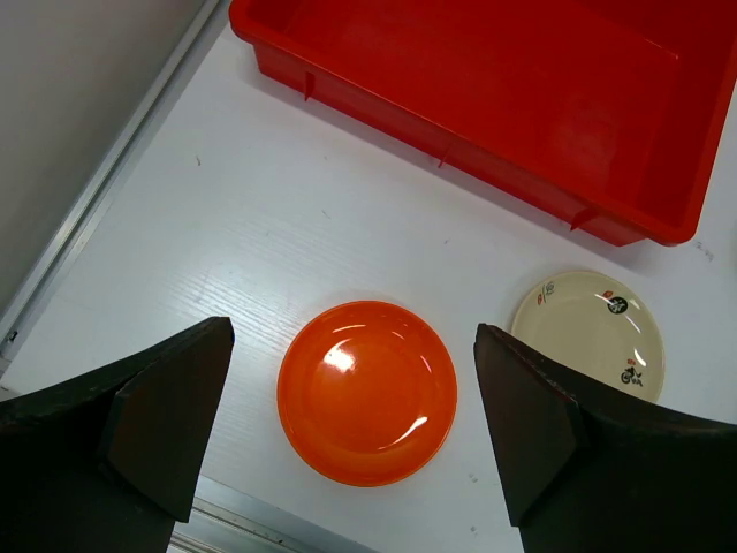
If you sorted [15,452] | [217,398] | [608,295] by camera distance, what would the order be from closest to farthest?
1. [15,452]
2. [217,398]
3. [608,295]

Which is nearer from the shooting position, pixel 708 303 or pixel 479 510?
pixel 479 510

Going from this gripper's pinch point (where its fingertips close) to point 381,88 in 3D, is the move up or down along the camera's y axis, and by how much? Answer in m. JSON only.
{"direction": "up", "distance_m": 0.176}

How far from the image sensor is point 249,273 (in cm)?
40.0

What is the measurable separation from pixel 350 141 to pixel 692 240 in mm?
367

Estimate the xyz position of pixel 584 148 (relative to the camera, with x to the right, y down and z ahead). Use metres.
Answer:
(0.225, -0.138, 0.469)

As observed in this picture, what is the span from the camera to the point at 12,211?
0.359 meters

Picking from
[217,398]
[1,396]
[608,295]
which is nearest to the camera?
[217,398]

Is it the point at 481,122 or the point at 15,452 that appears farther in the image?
the point at 481,122

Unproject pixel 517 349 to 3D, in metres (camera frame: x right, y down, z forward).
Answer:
(0.038, 0.017, 0.114)

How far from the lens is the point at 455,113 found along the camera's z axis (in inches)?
18.02

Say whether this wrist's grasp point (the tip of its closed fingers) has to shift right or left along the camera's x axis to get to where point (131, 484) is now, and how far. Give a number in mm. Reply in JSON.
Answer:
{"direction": "left", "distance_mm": 41}

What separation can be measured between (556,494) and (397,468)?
1.018 ft

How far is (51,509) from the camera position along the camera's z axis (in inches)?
2.72

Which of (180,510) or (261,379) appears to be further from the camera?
(261,379)

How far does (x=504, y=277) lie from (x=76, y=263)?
0.382m

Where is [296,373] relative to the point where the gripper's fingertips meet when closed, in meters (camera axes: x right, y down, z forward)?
(-0.054, 0.060, 0.226)

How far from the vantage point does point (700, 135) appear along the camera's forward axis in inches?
16.28

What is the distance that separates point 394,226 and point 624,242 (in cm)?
22.8

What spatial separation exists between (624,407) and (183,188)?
40.7 centimetres

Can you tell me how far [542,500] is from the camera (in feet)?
0.296

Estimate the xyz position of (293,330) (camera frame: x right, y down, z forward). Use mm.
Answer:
(-66, 43, 394)

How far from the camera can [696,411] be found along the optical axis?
0.425 metres

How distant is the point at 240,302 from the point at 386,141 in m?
0.209

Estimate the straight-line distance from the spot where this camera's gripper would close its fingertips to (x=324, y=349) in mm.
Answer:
242

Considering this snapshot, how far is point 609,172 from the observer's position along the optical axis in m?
0.466

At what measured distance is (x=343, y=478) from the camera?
1.182 feet
